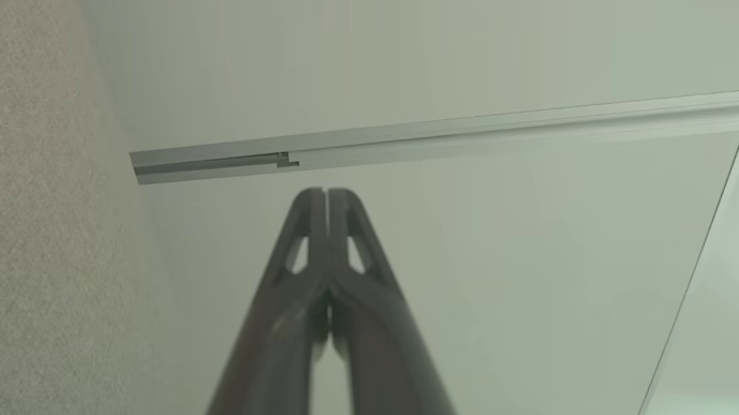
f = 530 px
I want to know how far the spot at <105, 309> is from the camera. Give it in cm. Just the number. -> 35.1
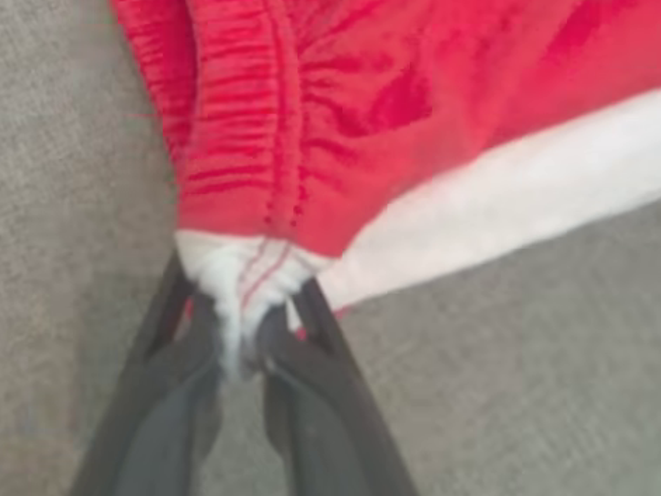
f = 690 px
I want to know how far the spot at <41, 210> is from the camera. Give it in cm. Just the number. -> 15.2
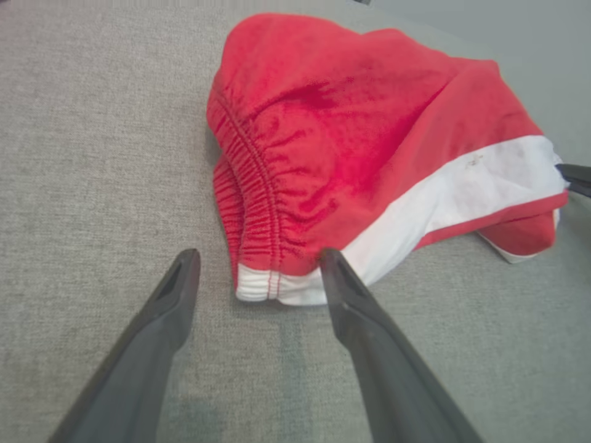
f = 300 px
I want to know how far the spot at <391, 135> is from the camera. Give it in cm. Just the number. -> 14.4
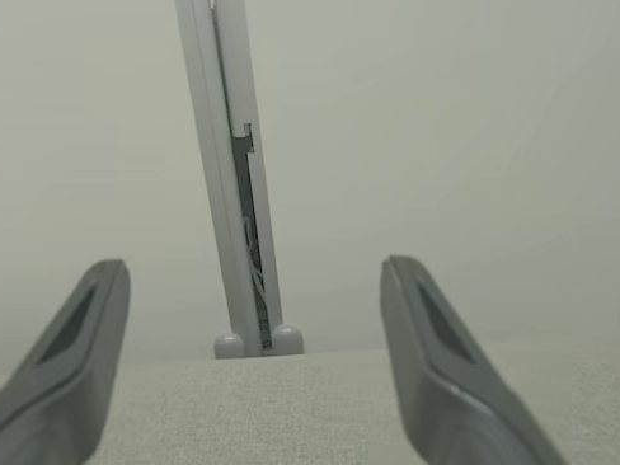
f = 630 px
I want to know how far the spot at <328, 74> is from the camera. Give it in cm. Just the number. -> 67.8
